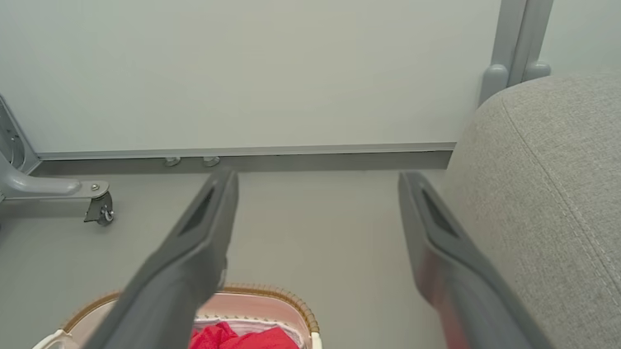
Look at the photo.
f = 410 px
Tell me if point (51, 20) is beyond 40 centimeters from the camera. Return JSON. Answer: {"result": true}
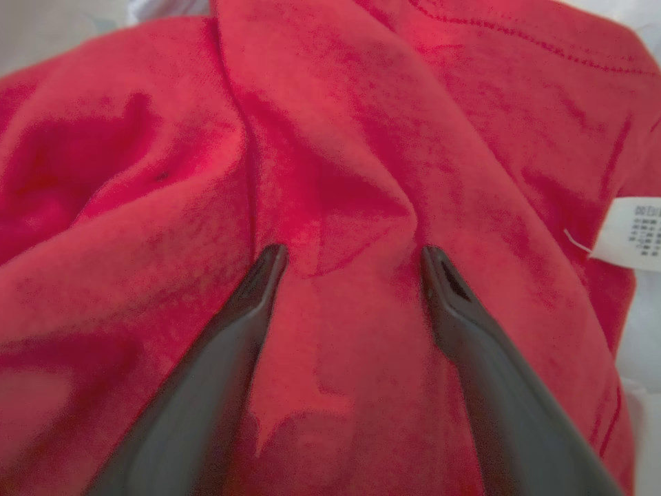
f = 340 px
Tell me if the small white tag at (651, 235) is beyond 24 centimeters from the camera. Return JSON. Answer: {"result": false}
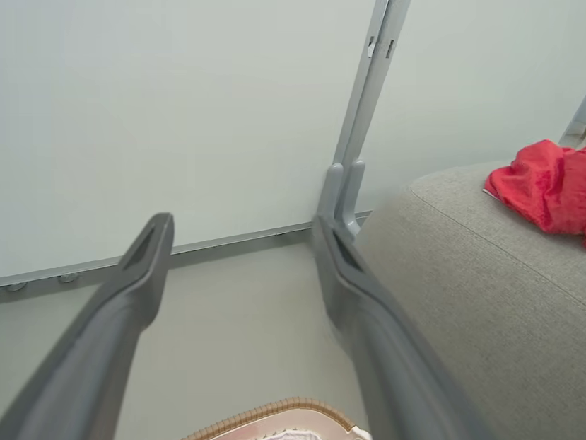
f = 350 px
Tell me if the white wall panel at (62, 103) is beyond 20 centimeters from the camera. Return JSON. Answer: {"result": true}
